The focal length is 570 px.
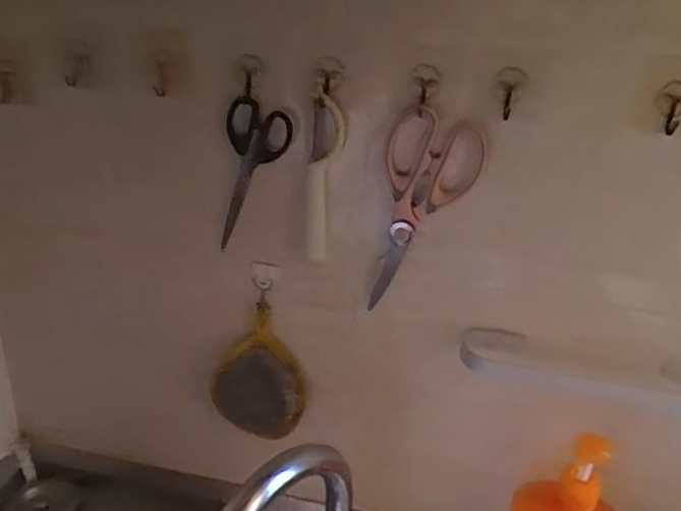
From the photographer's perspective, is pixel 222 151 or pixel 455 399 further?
pixel 455 399

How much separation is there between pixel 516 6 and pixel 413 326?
32.9 cm

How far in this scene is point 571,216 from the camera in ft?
1.739

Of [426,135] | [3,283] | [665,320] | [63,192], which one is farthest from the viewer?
[3,283]

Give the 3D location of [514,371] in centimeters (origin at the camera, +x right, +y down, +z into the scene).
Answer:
(17.6, 11.7, 57.2)

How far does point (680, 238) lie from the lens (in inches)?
20.88

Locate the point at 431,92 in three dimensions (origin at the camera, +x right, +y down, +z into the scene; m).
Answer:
(0.078, -0.140, 0.487)

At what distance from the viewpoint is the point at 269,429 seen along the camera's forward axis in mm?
624

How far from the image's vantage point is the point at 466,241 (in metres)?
0.535

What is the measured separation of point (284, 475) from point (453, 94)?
0.329 meters

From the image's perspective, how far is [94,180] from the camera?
0.602 meters

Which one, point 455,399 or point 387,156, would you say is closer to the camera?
point 387,156

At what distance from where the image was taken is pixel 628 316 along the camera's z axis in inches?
22.22

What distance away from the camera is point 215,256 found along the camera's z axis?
2.079ft

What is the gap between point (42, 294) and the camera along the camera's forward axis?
718mm

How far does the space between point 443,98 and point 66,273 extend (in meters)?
0.501

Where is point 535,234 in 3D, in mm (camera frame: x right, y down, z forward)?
(185, -20, 537)

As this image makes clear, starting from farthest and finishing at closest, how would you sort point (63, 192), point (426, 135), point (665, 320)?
point (63, 192)
point (665, 320)
point (426, 135)

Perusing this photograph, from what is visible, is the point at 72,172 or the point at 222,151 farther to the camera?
the point at 72,172

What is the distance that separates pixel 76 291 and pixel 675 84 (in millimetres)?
679

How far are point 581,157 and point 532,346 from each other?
19.4 cm

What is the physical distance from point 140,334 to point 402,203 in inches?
16.77

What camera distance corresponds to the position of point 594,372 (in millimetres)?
573
